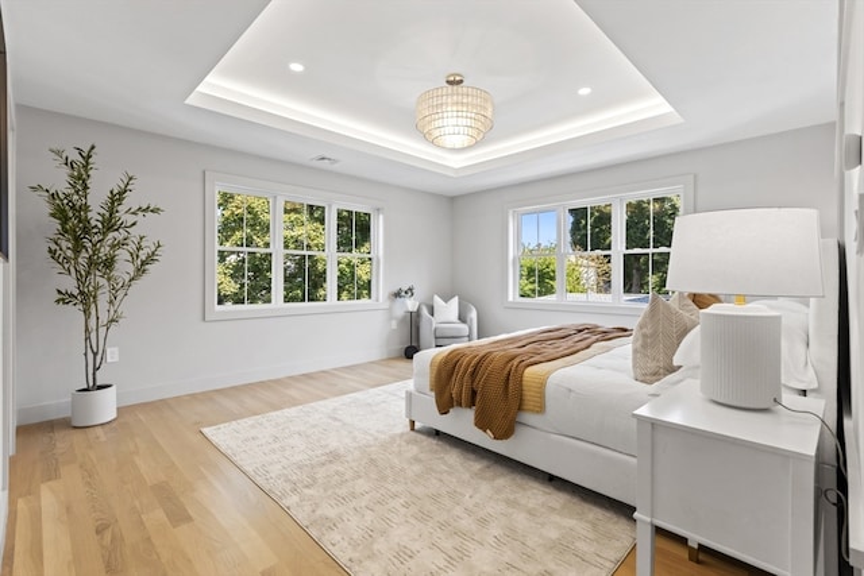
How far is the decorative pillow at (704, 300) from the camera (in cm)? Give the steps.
Endpoints: (689, 299), (721, 300)
True size ≈ 24.8 cm
Size in the image = √((721 - 689)² + (300 - 299)²) = 32 px
Focal length ≈ 410 px
Depth = focal length × true size / size in the image = 410 × 24.8 / 32 = 317.8 cm
